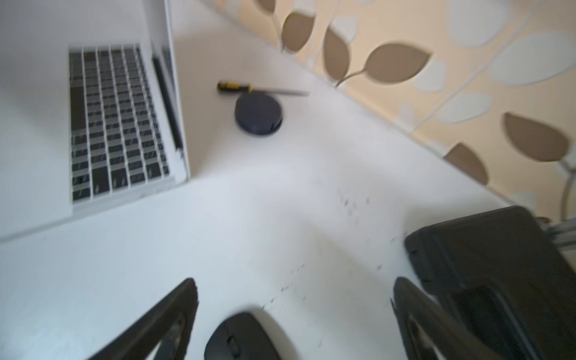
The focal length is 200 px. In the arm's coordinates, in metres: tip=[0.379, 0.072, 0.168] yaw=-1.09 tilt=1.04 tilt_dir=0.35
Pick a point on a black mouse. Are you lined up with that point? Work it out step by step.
Black mouse: pixel (246, 336)
Where the gripper would land if it went straight down: (259, 306)
Gap right in the picture ≈ -0.011 m
Gap up in the picture ≈ -0.025 m
Picture right, in the arm's axes = (cos(yaw), sin(yaw)) = (cos(-1.09), sin(-1.09)) = (0.462, -0.887)
Picture up, in the arm's axes = (-sin(yaw), cos(yaw)) = (0.887, 0.462)
Move = gap right × picture right + gap up × picture up = -0.011 × (0.462, -0.887) + (-0.025) × (0.887, 0.462) = (-0.027, -0.002) m
Target = tip + move = (0.379, 0.072) + (-0.027, -0.002) = (0.352, 0.070) m
Length of the move = √((-0.027)² + (-0.002)²) = 0.027 m
Lined up (within 0.02 m)? 0.027 ≥ 0.02, so no
